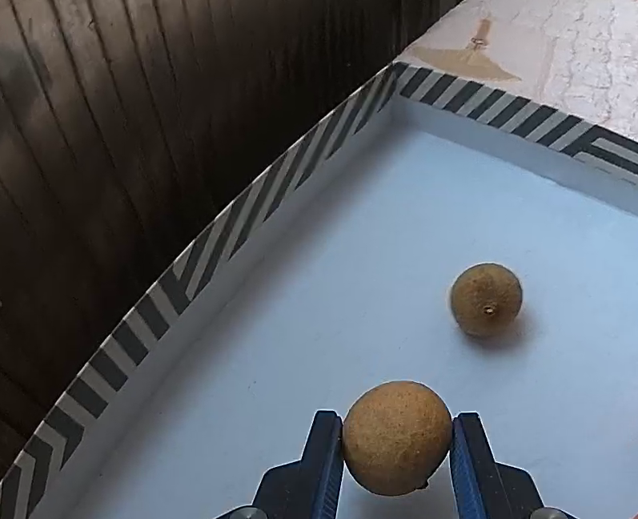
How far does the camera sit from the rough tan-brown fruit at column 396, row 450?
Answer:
100 mm
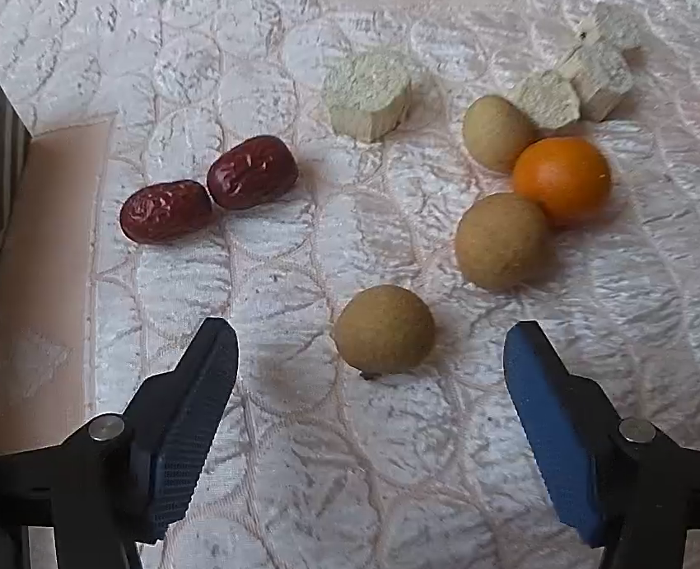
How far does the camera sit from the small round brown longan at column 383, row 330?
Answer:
122 mm
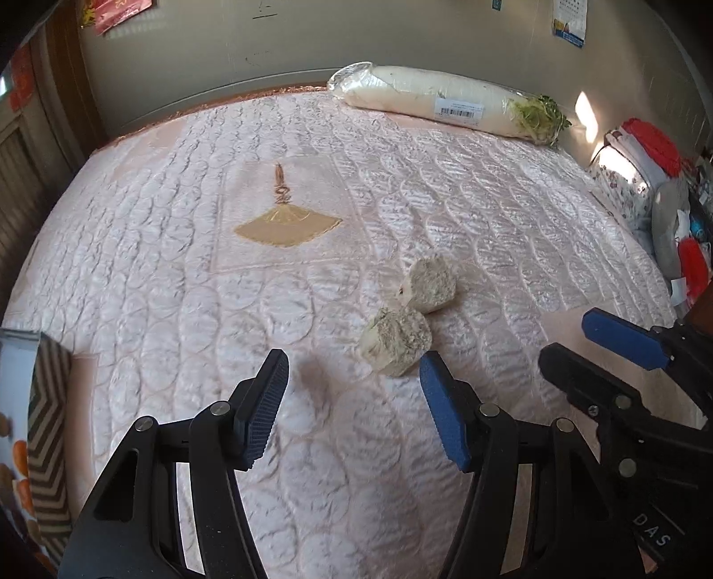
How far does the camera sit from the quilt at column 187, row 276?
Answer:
158 mm
